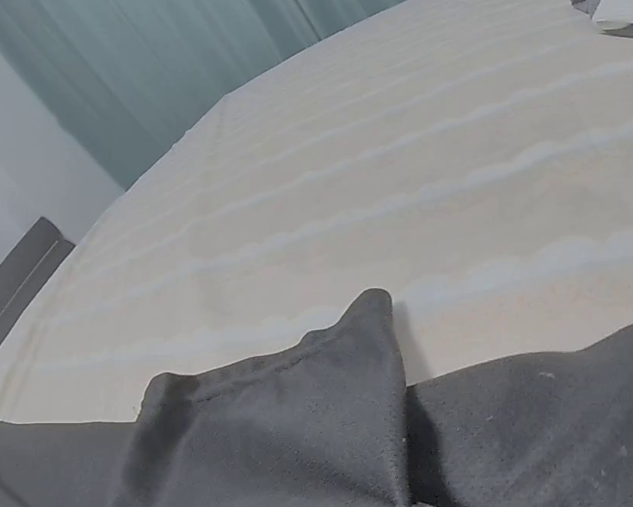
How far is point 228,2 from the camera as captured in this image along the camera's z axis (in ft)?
4.913

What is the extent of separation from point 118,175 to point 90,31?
93.5 cm

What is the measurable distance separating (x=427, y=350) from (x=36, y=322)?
2.518ft

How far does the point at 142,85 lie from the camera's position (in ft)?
6.390

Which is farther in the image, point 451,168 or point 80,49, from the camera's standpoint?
point 80,49

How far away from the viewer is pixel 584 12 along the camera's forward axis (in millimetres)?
302

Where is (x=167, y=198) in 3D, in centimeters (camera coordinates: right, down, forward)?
(-23.5, -8.9, 62.5)

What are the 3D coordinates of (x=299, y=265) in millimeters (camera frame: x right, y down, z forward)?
(-10, 7, 232)

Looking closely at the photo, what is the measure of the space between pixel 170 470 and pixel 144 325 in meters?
0.171

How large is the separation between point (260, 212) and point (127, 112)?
2.174 m

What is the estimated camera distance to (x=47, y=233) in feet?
6.757

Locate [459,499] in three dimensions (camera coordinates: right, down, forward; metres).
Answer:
(0.035, 0.063, 0.085)

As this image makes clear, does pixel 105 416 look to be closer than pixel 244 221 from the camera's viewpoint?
Yes

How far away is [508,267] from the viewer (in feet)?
0.464

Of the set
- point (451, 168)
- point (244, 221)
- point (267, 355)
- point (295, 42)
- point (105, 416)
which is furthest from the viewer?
point (295, 42)

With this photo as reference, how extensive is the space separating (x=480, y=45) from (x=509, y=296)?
1.097 ft

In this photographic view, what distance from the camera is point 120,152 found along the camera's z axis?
2.346 meters

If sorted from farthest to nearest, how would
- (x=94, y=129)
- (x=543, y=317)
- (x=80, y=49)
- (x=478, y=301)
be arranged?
1. (x=94, y=129)
2. (x=80, y=49)
3. (x=478, y=301)
4. (x=543, y=317)

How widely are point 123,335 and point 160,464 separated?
7.30 inches

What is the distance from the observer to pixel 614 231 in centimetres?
12.2

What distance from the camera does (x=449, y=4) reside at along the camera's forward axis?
643 millimetres

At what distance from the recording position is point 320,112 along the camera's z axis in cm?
46.3

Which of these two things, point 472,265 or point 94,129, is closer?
point 472,265
